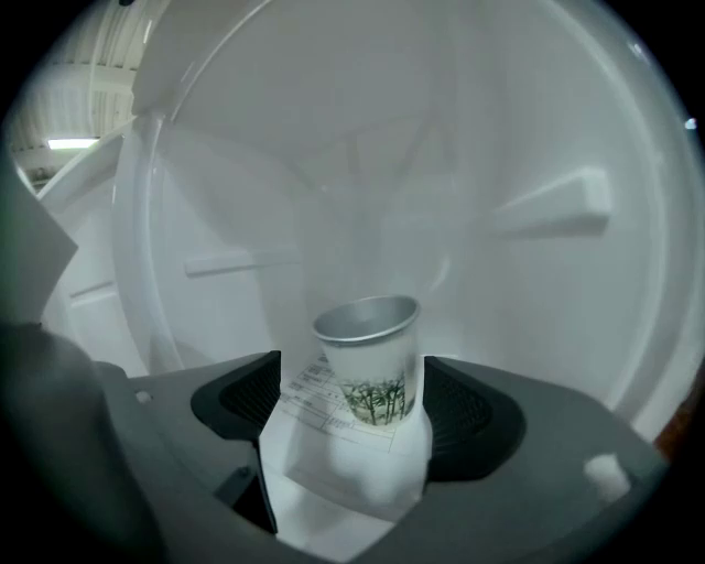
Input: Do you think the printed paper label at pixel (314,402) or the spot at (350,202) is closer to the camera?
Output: printed paper label at pixel (314,402)
